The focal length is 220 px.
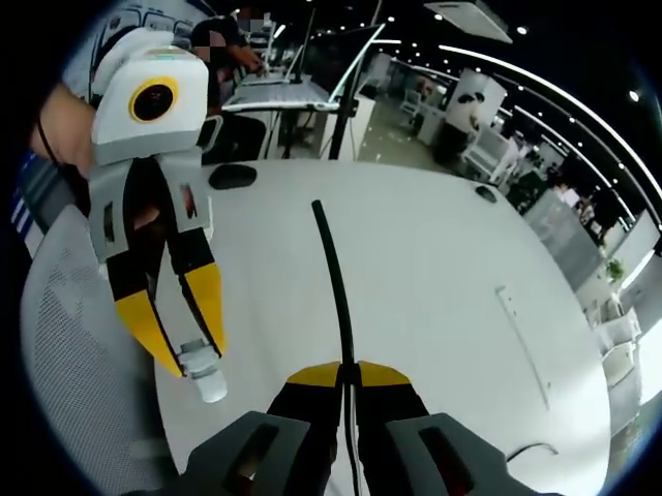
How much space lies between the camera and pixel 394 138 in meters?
3.223

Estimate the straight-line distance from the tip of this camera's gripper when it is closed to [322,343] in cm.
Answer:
12.1

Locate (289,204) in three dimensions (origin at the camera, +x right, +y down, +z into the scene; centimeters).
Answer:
(-9.4, -9.5, 38.0)

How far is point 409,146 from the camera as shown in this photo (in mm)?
3150

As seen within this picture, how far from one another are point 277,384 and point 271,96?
0.568 m

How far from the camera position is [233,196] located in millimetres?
361

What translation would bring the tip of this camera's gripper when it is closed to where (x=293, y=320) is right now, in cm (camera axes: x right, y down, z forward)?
(-6.1, 1.4, 12.1)

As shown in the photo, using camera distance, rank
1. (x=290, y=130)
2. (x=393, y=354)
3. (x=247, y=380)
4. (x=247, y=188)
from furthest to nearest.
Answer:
(x=290, y=130), (x=247, y=188), (x=393, y=354), (x=247, y=380)

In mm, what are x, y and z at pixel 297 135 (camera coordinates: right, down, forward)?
(-485, -1331, 2112)

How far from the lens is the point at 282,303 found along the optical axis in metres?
0.258

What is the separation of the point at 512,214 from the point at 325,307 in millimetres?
887

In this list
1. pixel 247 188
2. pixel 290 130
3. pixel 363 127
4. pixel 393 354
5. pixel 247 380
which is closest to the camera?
pixel 247 380

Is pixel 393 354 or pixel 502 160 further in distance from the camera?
pixel 502 160

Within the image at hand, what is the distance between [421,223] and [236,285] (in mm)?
372

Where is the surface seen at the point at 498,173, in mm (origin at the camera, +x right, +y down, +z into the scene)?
(1844, -987, 1955)

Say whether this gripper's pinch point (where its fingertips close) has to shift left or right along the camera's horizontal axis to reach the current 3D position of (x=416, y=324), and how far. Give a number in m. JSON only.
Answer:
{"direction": "right", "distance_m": 0.099}

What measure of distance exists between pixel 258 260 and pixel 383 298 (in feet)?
0.596

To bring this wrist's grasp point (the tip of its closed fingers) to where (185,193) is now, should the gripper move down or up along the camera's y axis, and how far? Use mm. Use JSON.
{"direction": "up", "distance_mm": 99}

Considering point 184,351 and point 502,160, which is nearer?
point 184,351

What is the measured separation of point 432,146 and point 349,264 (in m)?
3.861

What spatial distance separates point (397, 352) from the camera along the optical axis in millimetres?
249

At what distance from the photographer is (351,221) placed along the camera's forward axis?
1.274ft

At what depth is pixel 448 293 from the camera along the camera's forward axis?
0.331 m

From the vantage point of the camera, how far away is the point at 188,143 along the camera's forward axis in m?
0.099

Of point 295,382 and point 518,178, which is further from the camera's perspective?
point 518,178

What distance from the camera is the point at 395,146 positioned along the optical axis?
295.6 centimetres

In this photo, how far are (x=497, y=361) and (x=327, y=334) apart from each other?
28.4 centimetres
